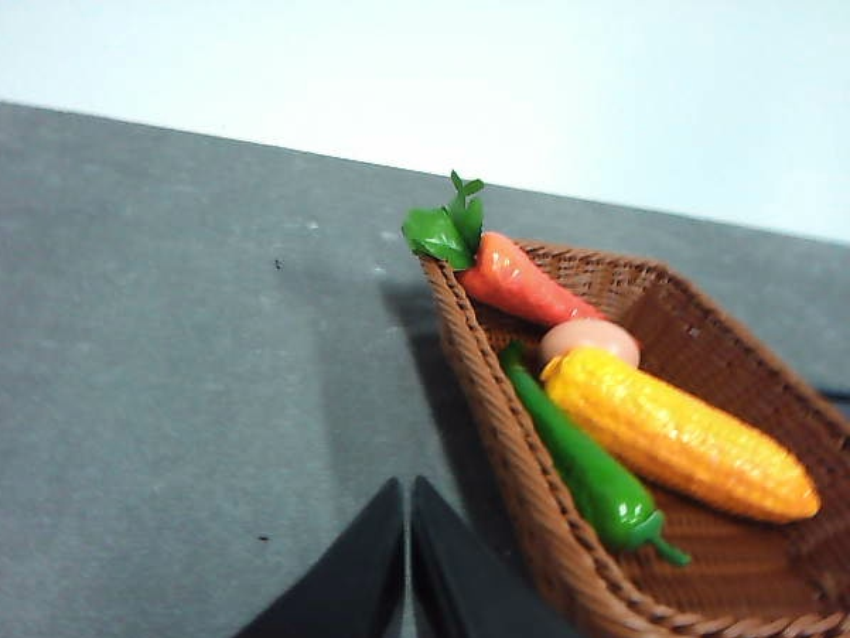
Sweeping a sheet leftward across the whole view, which ends up covered last: the carrot seen at x=518, y=277 or the corn seen at x=683, y=432?
A: the carrot
B: the corn
Answer: A
Moving leftward in the image from the carrot seen at x=518, y=277, is the gripper heading away from or toward the corn seen at x=683, y=432?
A: toward
B: away from
Answer: B
With pixel columns counted from the left edge, is the brown wicker basket seen at x=737, y=623's column minus the centre column positive or negative?
A: negative
B: positive
Answer: B
Sliding a ruler held flat across the picture from its bottom edge upward, which of the carrot seen at x=518, y=277 or the corn seen at x=683, y=432 does the ruler reach first?
A: the carrot
B: the corn
Answer: B
Ranked by vertical place in the image, with rank 1 nearest the top edge, which of the corn seen at x=683, y=432 or the carrot seen at x=518, y=277 has the higher-numbered rank?
A: the carrot
B: the corn
Answer: B
